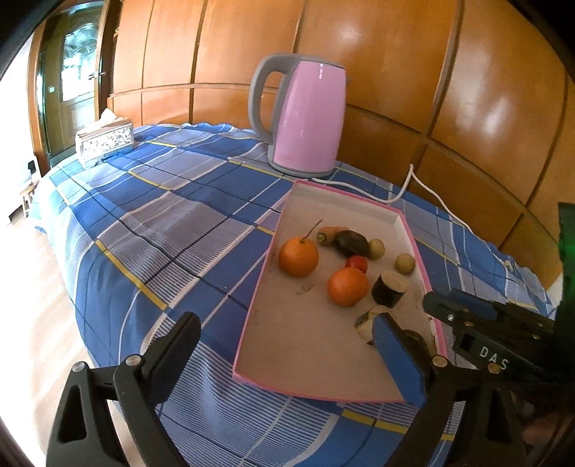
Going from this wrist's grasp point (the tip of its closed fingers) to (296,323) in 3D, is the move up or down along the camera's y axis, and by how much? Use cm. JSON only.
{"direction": "down", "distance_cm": 3.0}

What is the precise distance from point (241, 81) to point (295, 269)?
24.11 inches

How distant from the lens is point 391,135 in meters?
0.44

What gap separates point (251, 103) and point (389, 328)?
1.259ft

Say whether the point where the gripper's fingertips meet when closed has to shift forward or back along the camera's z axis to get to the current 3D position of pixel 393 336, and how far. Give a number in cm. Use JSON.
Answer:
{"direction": "back", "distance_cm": 4.5}

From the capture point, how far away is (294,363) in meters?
0.16

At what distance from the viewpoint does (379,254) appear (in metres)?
0.26

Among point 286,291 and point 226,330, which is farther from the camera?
point 286,291

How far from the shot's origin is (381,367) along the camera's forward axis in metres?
0.16

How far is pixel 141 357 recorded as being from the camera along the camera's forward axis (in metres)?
0.07

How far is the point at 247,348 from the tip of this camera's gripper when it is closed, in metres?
0.06

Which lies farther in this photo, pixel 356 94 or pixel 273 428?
pixel 356 94

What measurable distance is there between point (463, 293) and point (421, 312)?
0.07m

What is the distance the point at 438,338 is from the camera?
16.4 centimetres

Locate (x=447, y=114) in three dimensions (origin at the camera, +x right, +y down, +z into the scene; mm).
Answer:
(375, -312, 334)

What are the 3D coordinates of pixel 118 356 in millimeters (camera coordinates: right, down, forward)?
(-173, 111, 159)

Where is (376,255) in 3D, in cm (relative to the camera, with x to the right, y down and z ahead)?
(11.2, 0.8, 25.7)

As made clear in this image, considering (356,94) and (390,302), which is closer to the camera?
(390,302)

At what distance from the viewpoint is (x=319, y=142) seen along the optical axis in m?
0.36

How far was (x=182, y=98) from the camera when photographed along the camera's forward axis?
1.973 ft

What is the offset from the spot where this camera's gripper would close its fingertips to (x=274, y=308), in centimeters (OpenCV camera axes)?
(-1.0, 1.8, 6.3)

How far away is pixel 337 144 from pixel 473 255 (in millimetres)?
374

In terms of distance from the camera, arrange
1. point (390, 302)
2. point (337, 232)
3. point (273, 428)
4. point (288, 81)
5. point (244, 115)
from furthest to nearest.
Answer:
point (244, 115), point (288, 81), point (337, 232), point (390, 302), point (273, 428)

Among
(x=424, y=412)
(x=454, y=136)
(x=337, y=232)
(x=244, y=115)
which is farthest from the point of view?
(x=244, y=115)

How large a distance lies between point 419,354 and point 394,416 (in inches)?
4.78

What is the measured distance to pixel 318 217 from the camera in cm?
30.9

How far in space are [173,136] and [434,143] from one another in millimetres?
708
